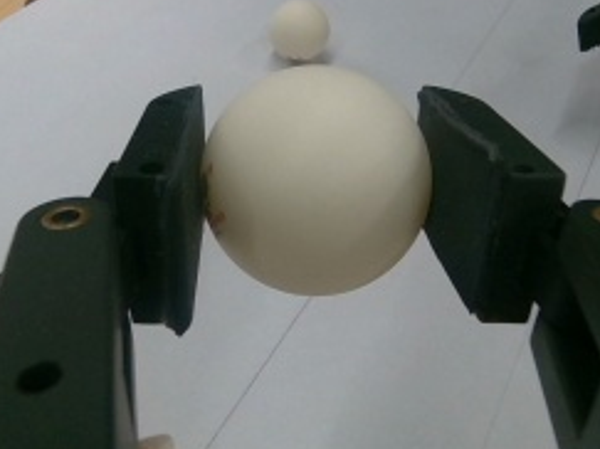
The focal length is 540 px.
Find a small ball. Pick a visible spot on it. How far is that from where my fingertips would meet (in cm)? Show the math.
Where the fingertips would meet: at (299, 154), depth ≈ 10.8 cm
Small ball: at (300, 25), depth ≈ 33.7 cm
Ahead = object depth − fingertip depth = 33.7 − 10.8 = 22.9 cm
Right of the fingertips ≈ 1.0 cm
Down from the fingertips ≈ -9.1 cm
Distance = √(ahead² + right² + down²) = √(22.9² + 1.0² + (-9.1)²) = 24.7 cm
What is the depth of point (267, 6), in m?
0.408
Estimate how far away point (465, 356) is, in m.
0.236
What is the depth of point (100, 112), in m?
0.327
